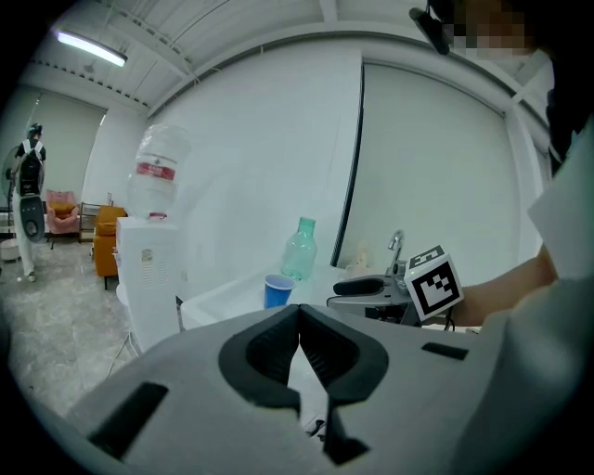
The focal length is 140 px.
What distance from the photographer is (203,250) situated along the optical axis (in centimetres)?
88.8

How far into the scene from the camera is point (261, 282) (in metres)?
0.42

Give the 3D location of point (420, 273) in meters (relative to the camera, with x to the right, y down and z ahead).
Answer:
(0.147, 0.044, 0.132)

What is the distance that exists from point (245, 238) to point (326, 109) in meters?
0.88

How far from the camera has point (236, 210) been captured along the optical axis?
0.79 metres

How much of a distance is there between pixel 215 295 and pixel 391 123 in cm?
120.9

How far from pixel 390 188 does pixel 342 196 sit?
31.8 cm

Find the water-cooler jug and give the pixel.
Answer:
(155, 172)

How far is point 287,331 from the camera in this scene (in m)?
0.08

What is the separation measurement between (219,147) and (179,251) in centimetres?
92.0

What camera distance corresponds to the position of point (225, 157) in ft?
2.72

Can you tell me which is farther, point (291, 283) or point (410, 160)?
point (410, 160)

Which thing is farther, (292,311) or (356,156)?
(356,156)

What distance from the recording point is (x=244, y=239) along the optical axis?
0.77 m

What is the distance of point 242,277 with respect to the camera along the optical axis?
385 mm

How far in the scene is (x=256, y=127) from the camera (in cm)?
75.5

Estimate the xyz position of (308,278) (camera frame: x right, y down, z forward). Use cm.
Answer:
(4.4, 17.0, 54.6)

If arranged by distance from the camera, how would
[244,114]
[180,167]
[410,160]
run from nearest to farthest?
[180,167], [410,160], [244,114]
